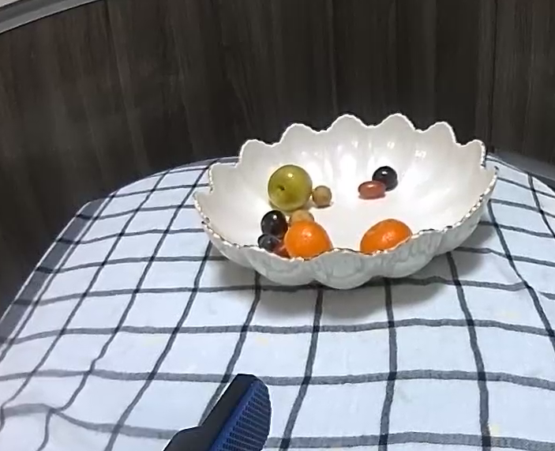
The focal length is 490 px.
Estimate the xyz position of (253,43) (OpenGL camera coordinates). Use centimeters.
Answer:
(-5.9, 32.7, -84.7)

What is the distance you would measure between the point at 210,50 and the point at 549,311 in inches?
27.30

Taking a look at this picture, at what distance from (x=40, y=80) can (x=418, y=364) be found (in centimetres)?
66.1

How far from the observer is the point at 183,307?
42.6cm

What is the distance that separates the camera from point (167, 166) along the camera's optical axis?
2.773 ft

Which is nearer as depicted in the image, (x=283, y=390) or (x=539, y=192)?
(x=283, y=390)

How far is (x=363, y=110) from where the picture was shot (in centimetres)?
94.4

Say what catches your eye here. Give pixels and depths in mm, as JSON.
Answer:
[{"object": "checked cloth", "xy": [388, 411], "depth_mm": 287}, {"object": "white scalloped bowl", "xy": [341, 273], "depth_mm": 356}, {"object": "green apple", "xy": [290, 184], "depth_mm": 505}]

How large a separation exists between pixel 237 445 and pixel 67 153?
2.403ft

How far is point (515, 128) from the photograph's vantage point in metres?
0.660

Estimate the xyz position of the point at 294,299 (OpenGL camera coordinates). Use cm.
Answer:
(1.4, -6.2, -41.0)

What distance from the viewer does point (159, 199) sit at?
62.0 cm

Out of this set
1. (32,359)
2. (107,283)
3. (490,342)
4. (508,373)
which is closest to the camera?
(508,373)

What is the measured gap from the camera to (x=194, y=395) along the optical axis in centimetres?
33.4

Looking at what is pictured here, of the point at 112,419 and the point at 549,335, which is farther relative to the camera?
the point at 112,419

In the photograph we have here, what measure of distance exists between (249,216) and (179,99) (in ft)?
1.279

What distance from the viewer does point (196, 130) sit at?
852 mm

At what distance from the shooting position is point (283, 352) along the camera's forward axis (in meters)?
0.358
